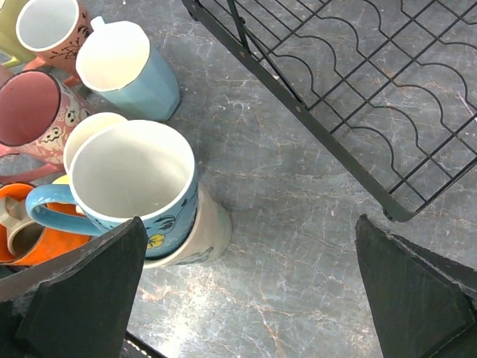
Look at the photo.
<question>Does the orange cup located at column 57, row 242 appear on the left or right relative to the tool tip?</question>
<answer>left</answer>
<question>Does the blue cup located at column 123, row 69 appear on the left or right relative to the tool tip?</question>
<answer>left</answer>
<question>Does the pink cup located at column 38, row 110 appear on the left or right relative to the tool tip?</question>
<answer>left</answer>
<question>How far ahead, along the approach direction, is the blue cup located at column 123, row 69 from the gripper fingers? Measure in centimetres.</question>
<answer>24.6 centimetres</answer>
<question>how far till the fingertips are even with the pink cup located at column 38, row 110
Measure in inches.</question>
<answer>8.4 inches</answer>
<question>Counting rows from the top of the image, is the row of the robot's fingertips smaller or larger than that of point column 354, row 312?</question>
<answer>smaller</answer>
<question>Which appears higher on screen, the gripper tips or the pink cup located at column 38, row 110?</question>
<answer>the pink cup located at column 38, row 110</answer>
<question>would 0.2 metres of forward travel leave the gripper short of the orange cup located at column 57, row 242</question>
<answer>nope</answer>
